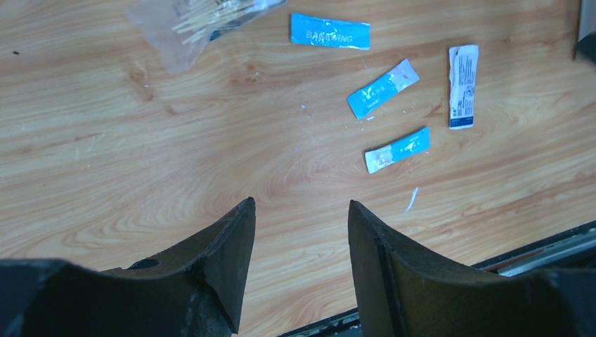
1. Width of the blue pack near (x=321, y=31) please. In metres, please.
0.024 m
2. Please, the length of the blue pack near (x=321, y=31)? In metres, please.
0.075 m
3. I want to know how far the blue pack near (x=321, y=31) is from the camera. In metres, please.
0.272 m
